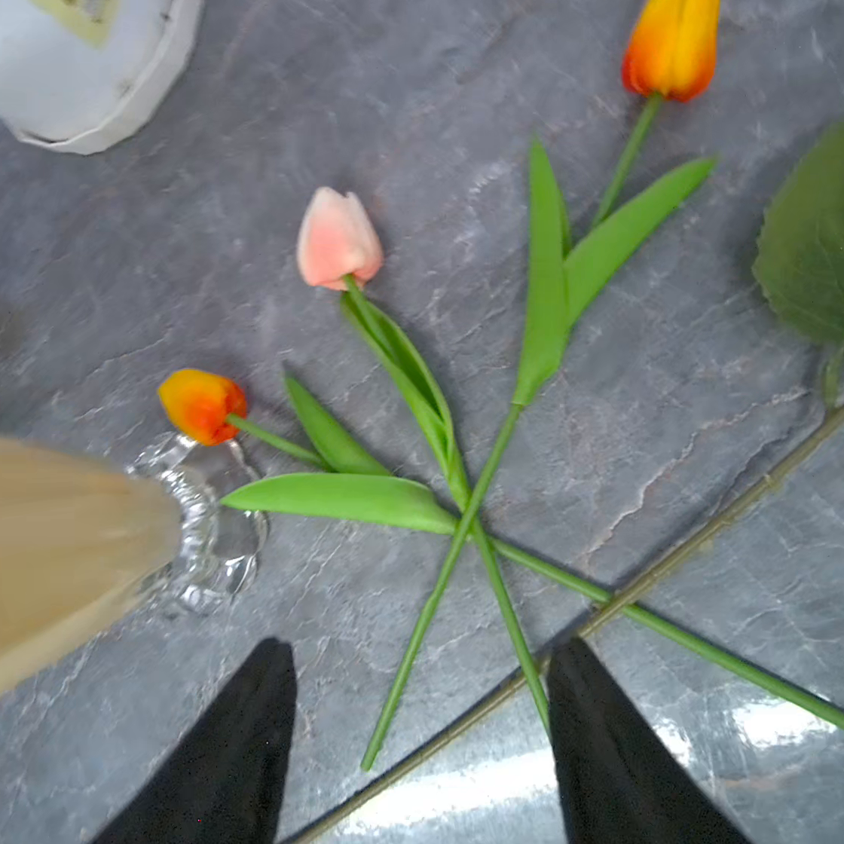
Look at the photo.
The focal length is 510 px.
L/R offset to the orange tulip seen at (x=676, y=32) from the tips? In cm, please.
right by 9.2 cm

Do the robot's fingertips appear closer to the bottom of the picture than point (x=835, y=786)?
nope

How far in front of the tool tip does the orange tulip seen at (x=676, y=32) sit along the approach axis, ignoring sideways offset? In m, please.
0.155 m

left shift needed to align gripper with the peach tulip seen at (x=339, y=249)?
yep

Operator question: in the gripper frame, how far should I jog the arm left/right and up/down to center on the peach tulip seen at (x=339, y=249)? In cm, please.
left by 3.6 cm; up by 3.7 cm

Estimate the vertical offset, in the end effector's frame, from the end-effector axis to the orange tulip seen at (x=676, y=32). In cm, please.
up by 11.2 cm

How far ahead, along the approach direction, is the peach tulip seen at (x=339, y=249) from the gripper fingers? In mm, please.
162 mm

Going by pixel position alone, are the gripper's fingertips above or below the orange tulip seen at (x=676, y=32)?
below

